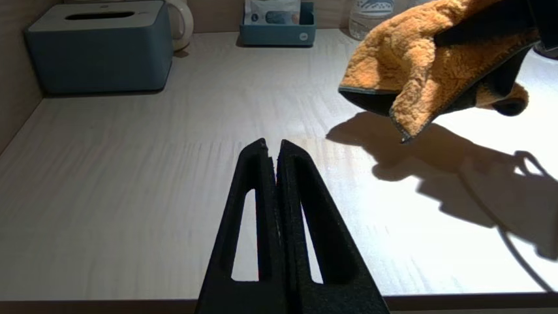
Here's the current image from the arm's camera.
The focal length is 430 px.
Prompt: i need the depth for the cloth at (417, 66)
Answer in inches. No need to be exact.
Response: around 15 inches

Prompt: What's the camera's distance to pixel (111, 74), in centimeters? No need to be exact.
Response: around 53 centimeters

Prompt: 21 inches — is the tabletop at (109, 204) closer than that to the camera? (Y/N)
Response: Y

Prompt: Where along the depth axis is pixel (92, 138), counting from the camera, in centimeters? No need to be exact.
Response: around 47 centimeters

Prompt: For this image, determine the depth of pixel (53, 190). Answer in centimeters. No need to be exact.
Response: around 40 centimeters

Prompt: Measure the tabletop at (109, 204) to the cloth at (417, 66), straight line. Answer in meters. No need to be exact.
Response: around 0.30 meters

